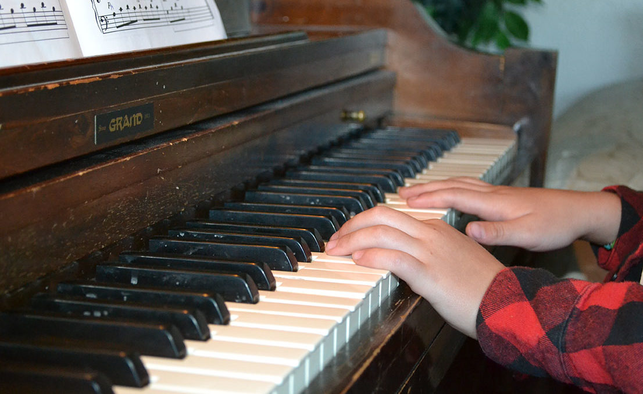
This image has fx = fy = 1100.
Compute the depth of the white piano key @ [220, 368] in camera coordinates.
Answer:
0.457 m
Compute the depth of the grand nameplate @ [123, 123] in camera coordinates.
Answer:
0.579 m
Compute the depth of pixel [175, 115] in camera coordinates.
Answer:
0.630 m
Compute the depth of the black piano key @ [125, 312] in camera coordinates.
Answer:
0.493 m
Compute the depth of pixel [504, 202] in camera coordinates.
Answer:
0.692 m
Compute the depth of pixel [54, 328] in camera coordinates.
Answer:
0.482 m
